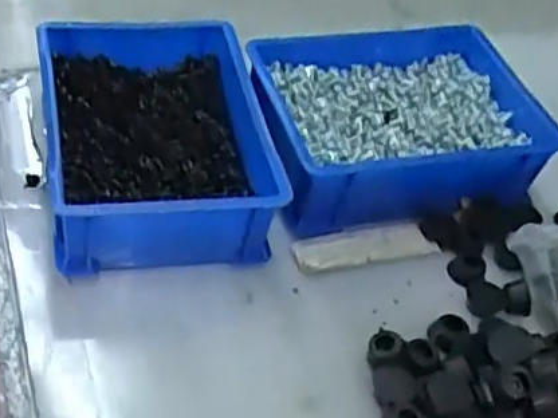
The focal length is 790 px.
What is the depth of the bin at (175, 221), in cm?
54.8
